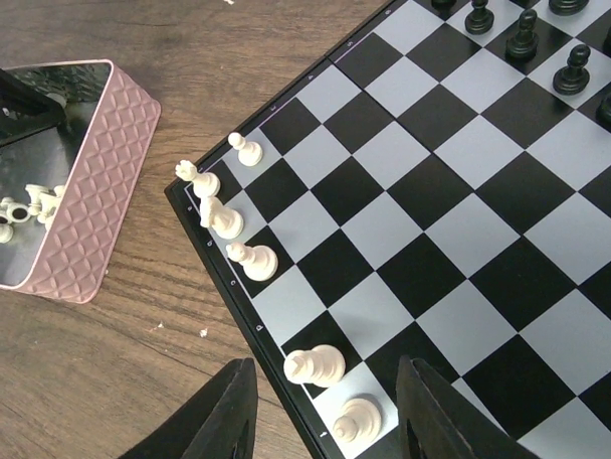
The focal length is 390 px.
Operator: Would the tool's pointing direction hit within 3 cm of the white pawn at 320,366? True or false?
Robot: false
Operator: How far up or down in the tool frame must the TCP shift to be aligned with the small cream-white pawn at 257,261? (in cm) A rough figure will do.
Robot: The up/down offset of the small cream-white pawn at 257,261 from the tool axis, in the gripper frame, is 3 cm down.
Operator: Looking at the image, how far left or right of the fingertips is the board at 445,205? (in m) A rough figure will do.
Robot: 0.06 m to the right to line up with the board at 445,205.
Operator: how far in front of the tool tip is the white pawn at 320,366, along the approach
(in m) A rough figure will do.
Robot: I'd say 0.06 m.
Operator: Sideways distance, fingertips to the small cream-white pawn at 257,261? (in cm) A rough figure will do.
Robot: Something like 4 cm to the left.
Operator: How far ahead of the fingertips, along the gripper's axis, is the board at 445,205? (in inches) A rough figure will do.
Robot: About 5 in.
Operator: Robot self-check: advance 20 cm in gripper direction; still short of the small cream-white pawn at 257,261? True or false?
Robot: false
